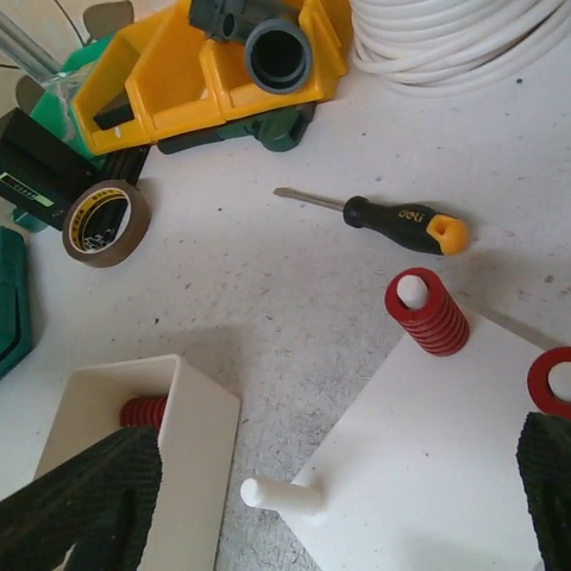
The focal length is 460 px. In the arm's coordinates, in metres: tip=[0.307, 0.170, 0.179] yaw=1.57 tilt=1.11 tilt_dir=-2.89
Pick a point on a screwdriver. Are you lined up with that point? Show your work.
Screwdriver: at (415, 226)
Spot straight below the gripper: (487, 521)
Gap right in the image ≈ -0.011 m
Gap up in the image ≈ 0.168 m
Image right, in the arm's axes = (cos(yaw), sin(yaw)) = (cos(1.57), sin(1.57)) = (0.001, 1.000)
Image up, in the arm's axes = (-sin(yaw), cos(yaw)) = (-1.000, 0.001)
Move = gap right * image right + gap up * image up = -0.011 * (0.001, 1.000) + 0.168 * (-1.000, 0.001) = (-0.168, -0.011) m
Goal = tip + move = (0.307, 0.170) + (-0.168, -0.011) = (0.139, 0.159) m
Distance to move = sqrt((-0.168)^2 + (-0.011)^2) = 0.168 m
Lined up (within 0.02 m)? 0.168 >= 0.02, so no
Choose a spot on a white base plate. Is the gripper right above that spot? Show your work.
White base plate: at (415, 469)
Spot straight below the gripper: (487, 521)
Gap right in the image ≈ -0.033 m
Gap up in the image ≈ 0.027 m
Image right, in the arm's axes = (cos(yaw), sin(yaw)) = (cos(1.57), sin(1.57)) = (0.001, 1.000)
Image up, in the arm's axes = (-sin(yaw), cos(yaw)) = (-1.000, 0.001)
Move = gap right * image right + gap up * image up = -0.033 * (0.001, 1.000) + 0.027 * (-1.000, 0.001) = (-0.027, -0.033) m
Goal = tip + move = (0.307, 0.170) + (-0.027, -0.033) = (0.280, 0.137) m
Distance to move = sqrt((-0.027)^2 + (-0.033)^2) = 0.043 m
Lined up (within 0.02 m)? 0.043 >= 0.02, so no
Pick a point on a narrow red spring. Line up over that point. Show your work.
Narrow red spring: at (437, 326)
Spot straight below the gripper: (487, 521)
Gap right in the image ≈ -0.002 m
Gap up in the image ≈ 0.085 m
Image right, in the arm's axes = (cos(yaw), sin(yaw)) = (cos(1.57), sin(1.57)) = (0.001, 1.000)
Image up, in the arm's axes = (-sin(yaw), cos(yaw)) = (-1.000, 0.001)
Move = gap right * image right + gap up * image up = -0.002 * (0.001, 1.000) + 0.085 * (-1.000, 0.001) = (-0.085, -0.002) m
Goal = tip + move = (0.307, 0.170) + (-0.085, -0.002) = (0.222, 0.168) m
Distance to move = sqrt((-0.085)^2 + (-0.002)^2) = 0.085 m
Already lined up (within 0.02 m)? 0.085 >= 0.02, so no
